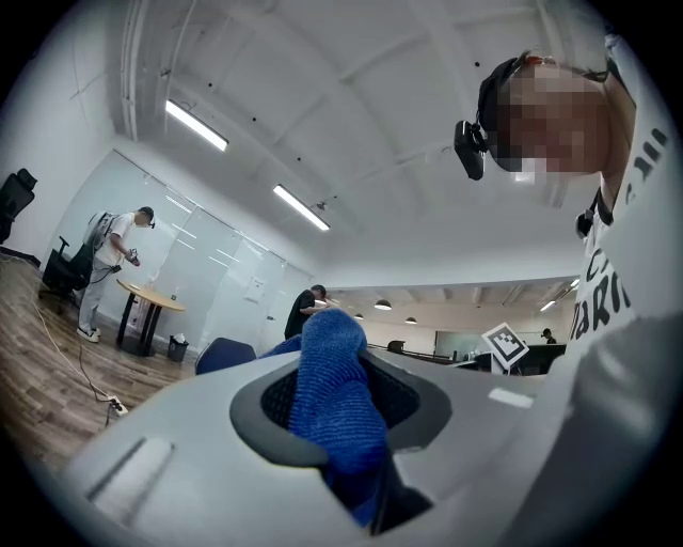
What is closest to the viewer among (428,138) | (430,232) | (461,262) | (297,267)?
(428,138)

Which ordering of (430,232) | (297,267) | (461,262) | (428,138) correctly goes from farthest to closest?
(297,267) → (430,232) → (461,262) → (428,138)

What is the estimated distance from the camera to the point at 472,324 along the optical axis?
5675 millimetres

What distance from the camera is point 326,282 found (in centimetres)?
422.2

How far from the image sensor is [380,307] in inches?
191.33

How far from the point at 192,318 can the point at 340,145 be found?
390.4 centimetres

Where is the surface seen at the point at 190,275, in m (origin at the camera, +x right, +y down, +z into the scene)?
(-2.513, 0.064, 2.221)

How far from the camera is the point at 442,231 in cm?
277.7

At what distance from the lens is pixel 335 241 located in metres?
4.690

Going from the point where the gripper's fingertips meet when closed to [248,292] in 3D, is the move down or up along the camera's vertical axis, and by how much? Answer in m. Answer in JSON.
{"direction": "down", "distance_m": 0.369}

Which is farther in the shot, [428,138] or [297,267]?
[297,267]

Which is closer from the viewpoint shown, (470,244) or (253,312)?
(470,244)

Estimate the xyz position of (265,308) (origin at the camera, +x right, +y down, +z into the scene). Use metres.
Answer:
(-1.550, 0.799, 3.293)

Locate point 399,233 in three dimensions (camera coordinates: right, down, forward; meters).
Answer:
(1.393, -0.844, 3.399)

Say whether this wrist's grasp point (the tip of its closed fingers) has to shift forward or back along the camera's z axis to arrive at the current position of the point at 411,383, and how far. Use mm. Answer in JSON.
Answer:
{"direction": "back", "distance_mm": 53}

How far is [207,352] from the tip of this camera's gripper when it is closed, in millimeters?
1187

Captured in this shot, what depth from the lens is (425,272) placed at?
268.1 centimetres

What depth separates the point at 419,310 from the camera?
289.97 inches

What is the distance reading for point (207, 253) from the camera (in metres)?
2.467

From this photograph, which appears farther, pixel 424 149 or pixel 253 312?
pixel 253 312

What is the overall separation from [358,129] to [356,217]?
76.49 inches

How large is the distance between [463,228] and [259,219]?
4.153m

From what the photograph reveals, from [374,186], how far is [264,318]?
11.678 feet

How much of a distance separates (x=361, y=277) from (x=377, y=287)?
48.1 cm

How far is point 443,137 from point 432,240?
1820 millimetres

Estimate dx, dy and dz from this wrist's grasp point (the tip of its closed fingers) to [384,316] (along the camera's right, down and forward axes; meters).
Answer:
(2.534, 2.357, 8.104)

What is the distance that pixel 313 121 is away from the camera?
2016mm
